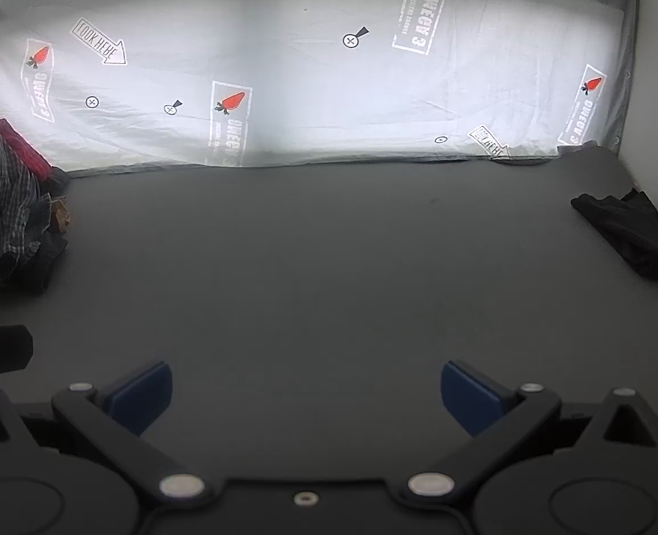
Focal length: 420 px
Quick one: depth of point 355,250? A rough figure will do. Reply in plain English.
That's 0.65 meters.
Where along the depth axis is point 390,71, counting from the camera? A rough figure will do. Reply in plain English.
The depth is 0.78 meters.
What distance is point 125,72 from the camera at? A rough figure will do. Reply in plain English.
I'd estimate 0.74 meters.
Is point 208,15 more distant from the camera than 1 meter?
No
